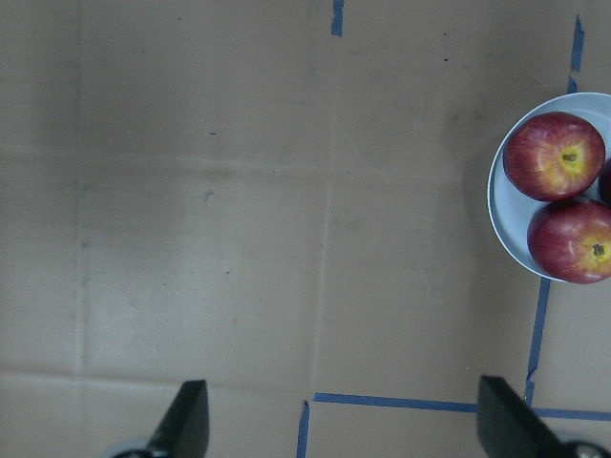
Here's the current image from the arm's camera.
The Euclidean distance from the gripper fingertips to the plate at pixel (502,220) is 13.3 in.
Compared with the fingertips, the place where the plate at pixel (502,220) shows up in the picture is higher.
